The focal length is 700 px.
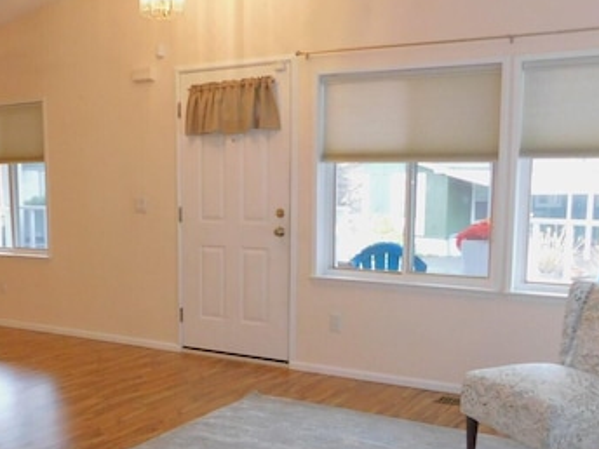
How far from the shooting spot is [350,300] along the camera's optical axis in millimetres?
4941

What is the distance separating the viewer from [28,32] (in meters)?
6.25

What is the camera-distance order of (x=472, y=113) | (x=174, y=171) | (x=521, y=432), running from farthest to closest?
1. (x=174, y=171)
2. (x=472, y=113)
3. (x=521, y=432)

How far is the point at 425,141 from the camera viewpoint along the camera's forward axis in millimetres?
4707

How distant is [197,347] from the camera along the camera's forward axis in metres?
5.56

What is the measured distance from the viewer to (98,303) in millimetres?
5995

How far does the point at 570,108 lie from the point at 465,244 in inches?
39.2

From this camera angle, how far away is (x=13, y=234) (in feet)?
22.0

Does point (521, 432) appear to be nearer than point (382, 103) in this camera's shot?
Yes

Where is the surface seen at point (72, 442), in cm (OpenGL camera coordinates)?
(-117, -113, -345)

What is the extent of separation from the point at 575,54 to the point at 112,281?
3828mm

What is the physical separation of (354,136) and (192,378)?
2.00m

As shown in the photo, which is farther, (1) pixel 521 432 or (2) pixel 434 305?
(2) pixel 434 305

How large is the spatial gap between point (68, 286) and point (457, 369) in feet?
11.4

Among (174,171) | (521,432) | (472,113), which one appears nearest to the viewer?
(521,432)

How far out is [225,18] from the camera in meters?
5.32

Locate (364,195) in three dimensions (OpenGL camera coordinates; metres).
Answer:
(0.45, 0.19, -5.03)

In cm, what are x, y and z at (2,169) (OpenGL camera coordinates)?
(-291, 54, -674)

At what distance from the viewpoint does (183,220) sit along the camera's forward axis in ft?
18.3

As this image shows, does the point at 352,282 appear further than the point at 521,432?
Yes

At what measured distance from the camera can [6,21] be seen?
6310mm

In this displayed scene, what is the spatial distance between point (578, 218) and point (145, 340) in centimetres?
340

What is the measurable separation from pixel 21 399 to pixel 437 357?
2.69 m
